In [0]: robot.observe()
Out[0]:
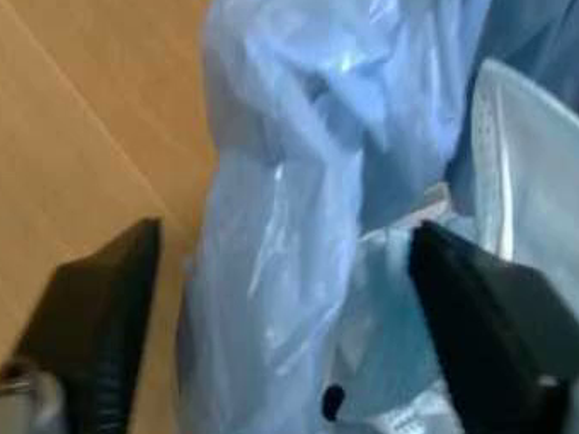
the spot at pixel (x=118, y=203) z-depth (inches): 14.1
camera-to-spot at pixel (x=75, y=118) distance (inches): 14.5
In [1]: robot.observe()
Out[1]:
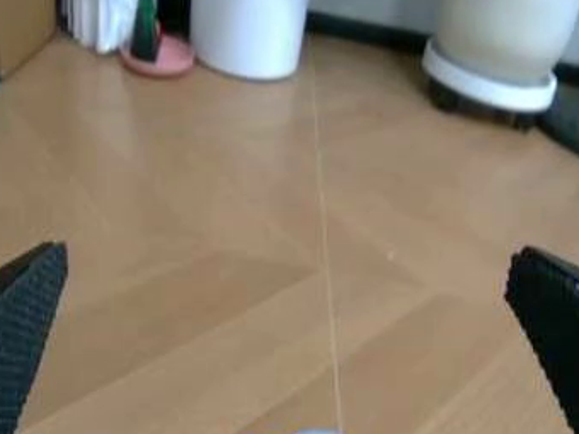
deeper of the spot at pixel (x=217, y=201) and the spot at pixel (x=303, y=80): spot at pixel (x=303, y=80)
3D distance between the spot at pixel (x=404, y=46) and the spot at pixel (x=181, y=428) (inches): 64.6
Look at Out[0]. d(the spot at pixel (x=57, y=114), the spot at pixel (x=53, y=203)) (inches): 1.9
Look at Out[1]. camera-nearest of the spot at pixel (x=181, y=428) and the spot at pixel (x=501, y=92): spot at pixel (x=181, y=428)
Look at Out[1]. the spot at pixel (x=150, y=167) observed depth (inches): 45.1
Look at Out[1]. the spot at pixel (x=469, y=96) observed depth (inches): 70.8
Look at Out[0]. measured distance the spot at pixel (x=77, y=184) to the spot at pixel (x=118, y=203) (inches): 1.1
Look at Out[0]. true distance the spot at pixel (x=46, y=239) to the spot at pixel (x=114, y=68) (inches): 4.1
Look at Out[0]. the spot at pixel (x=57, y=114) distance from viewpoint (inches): 14.5
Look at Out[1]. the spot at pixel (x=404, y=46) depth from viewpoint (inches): 82.0
